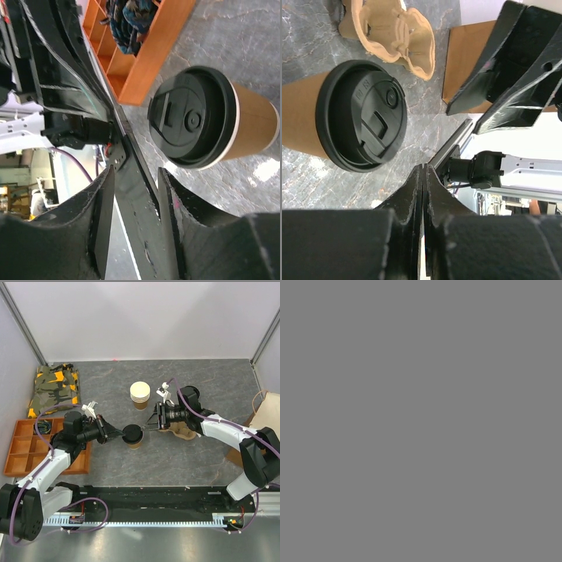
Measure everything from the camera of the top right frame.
the depth at the spot at (365, 63)? roughly 16.6 cm
What's the distance between the moulded pulp cup carrier at (390, 36) and the spot at (398, 29)? roughly 1.5 cm
the moulded pulp cup carrier at (390, 36) or the spot at (330, 86) nearer to camera the spot at (330, 86)
For my depth test, please say which of the spot at (552, 184) and the spot at (398, 29) is the farther object. the spot at (552, 184)
what is distance of the spot at (402, 235) to the camera roughly 4.4 cm
Could you estimate how far the spot at (409, 12) is from the camera? roughly 34.1 cm
how far is the spot at (552, 184) from the spot at (402, 235) in real life roughly 53.4 cm
